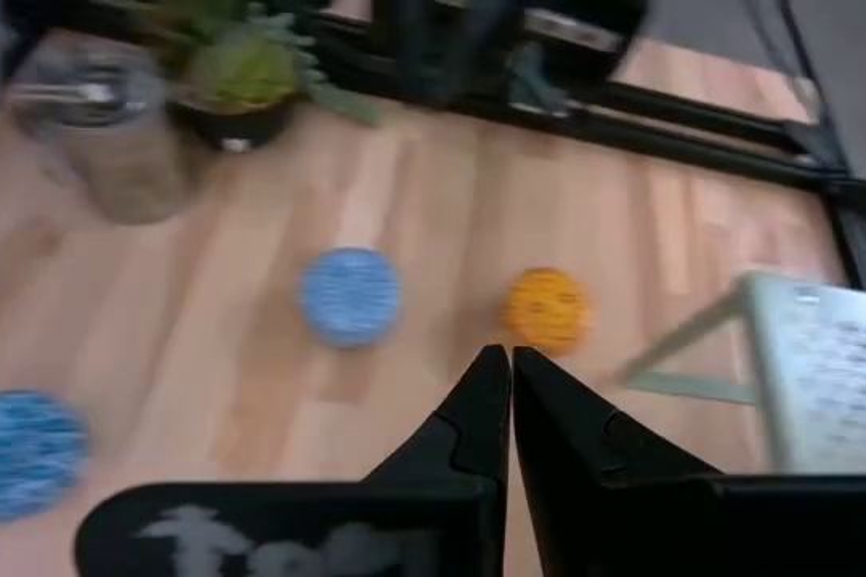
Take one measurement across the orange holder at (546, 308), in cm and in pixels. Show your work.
True size ~ 5.8 cm
Opposite edges: (510, 290), (586, 328)
Apparent size = sqrt((586 - 510)**2 + (328 - 290)**2) = 85 px
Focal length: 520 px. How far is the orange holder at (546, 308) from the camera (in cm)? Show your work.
Distance = focal length * true size / apparent size = 520 * 5.8 / 85 = 35.5 cm
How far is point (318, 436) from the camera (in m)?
0.321
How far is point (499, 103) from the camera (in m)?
0.468
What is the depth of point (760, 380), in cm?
23.4
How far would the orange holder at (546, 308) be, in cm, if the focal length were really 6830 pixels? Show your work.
Distance = focal length * true size / apparent size = 6830 * 5.8 / 85 = 466.0 cm
